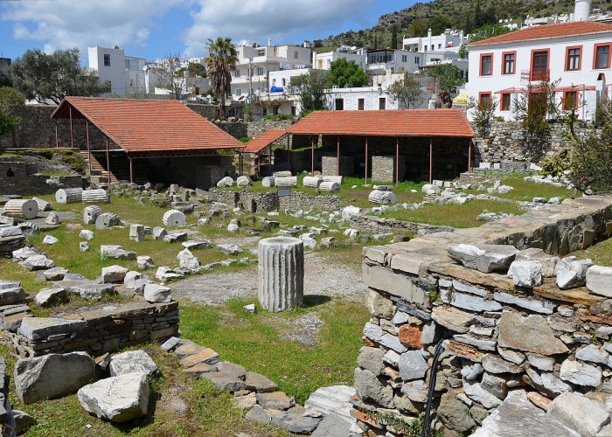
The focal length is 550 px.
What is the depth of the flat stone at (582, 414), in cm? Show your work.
Edge pixels: (555, 397), (602, 428)
Actual size ≈ 35.2 cm
Size in pixels = √((602 - 555)² + (428 - 397)²) = 56 px
Depth = focal length × actual size / size in pixels = 550 × 35.2 / 56 = 345.7 cm
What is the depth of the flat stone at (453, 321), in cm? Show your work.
Edge pixels: (432, 311), (470, 325)
Actual size ≈ 36.4 cm
Size in pixels = √((470 - 432)² + (325 - 311)²) = 40 px
Depth = focal length × actual size / size in pixels = 550 × 36.4 / 40 = 500.5 cm
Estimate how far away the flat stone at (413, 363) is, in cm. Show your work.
Edge pixels: (413, 350), (413, 380)
Actual size ≈ 28.8 cm
Size in pixels = 380 - 350 = 30 px
Depth = focal length × actual size / size in pixels = 550 × 28.8 / 30 = 528.0 cm
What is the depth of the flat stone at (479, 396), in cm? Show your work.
Edge pixels: (462, 381), (496, 407)
Actual size ≈ 37.0 cm
Size in pixels = √((496 - 462)² + (407 - 381)²) = 43 px
Depth = focal length × actual size / size in pixels = 550 × 37.0 / 43 = 473.3 cm
